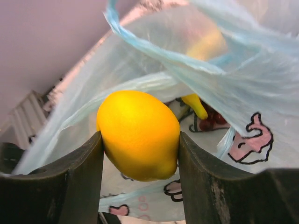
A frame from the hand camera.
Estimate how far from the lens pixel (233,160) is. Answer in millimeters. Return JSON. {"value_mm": 179}
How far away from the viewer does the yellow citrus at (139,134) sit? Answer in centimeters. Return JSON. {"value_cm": 11.8}
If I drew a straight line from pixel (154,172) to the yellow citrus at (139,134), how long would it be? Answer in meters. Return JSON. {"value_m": 0.027}
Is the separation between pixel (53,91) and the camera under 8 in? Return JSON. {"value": false}
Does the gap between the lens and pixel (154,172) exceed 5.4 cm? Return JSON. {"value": true}
